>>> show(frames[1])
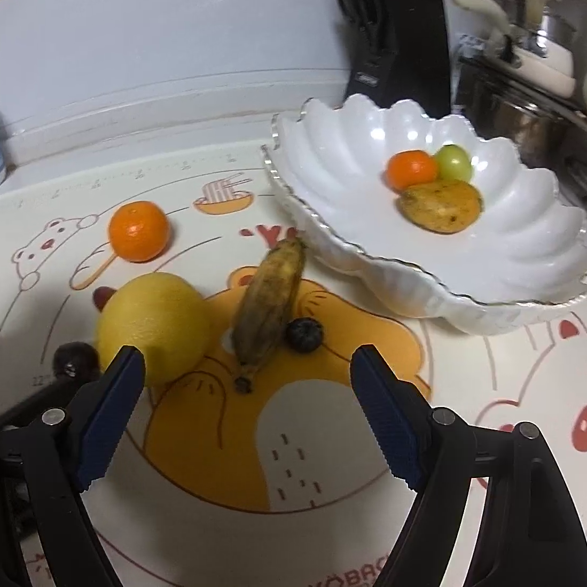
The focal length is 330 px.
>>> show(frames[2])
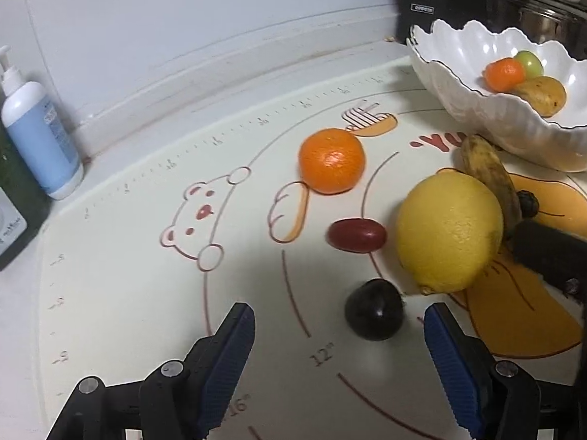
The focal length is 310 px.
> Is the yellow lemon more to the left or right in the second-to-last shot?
Left
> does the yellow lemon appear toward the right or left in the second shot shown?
Right
